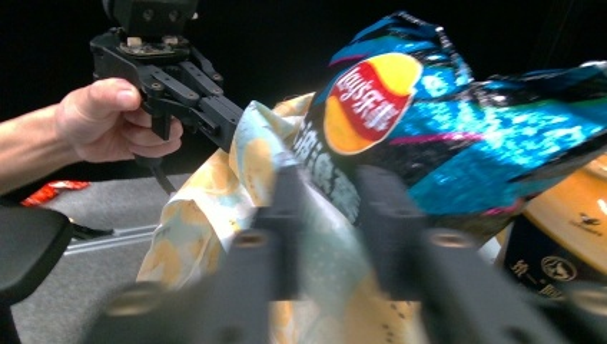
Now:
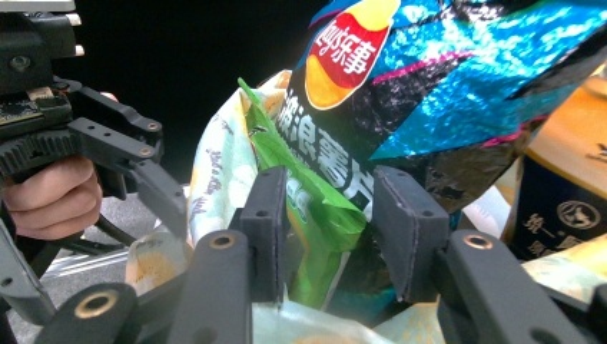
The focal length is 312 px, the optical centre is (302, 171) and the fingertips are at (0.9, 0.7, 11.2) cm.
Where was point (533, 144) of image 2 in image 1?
[528, 206]
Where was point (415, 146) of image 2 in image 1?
[426, 206]
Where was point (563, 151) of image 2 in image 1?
[552, 215]
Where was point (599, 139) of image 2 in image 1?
[584, 210]
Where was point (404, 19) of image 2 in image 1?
[425, 91]
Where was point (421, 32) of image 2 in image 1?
[439, 108]
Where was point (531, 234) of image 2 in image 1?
[517, 277]
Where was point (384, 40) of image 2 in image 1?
[405, 107]
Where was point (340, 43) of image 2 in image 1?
[362, 95]
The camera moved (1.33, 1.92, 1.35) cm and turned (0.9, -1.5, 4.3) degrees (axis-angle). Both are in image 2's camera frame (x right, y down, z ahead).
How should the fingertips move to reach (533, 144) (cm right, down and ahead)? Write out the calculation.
Match in image 1: (528, 206)
Lens distortion: small
Without the rotation = (528, 206) rotated by (-0.9, 1.5, -4.3) degrees = (543, 194)
Shift in y = 194 − 144 = 50 px
Pixels from centre = 194 − 171 = 23 px
Depth = (focal length × move down − pixels from centre × move ahead) / shift = (312 × 1.92 − 23 × 1.35) / 50 = (599.04 − 31.05) / 50 = 567.99 / 50 = 11.4 cm
Right of the camera = (x − centre x) × depth / focal length = (533 − 302) × 11.4 / 312 = 8.4 cm
Down from the camera = (y − centre y) × depth / focal length = (144 − 171) × 11.4 / 312 = -1.0 cm
Offset = (right, down, depth) − fingertips = (8.4, -1.0, 11.4) − (0.9, 0.7, 11.2) = (7.5, -1.7, 0.2) cm
Would closing now pinch that exact spot? no
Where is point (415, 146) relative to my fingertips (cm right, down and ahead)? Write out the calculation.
Match in image 1: (426, 206)
Lens distortion: small
Without the rotation = (426, 206) rotated by (-0.9, 1.5, -4.3) degrees = (438, 202)
Shift in y = 202 − 146 = 56 px
Pixels from centre = 202 − 171 = 31 px
Depth = (focal length × move down − pixels from centre × move ahead) / shift = (312 × 1.92 − 31 × 1.35) / 56 = (599.04 − 41.85) / 56 = 557.19 / 56 = 9.9 cm
Right of the camera = (x − centre x) × depth / focal length = (415 − 302) × 9.9 / 312 = 3.6 cm
Down from the camera = (y − centre y) × depth / focal length = (146 − 171) × 9.9 / 312 = -0.8 cm
Offset = (right, down, depth) − fingertips = (3.6, -0.8, 9.9) − (0.9, 0.7, 11.2) = (2.7, -1.5, -1.3) cm
Would closing now pinch that exact spot? maybe
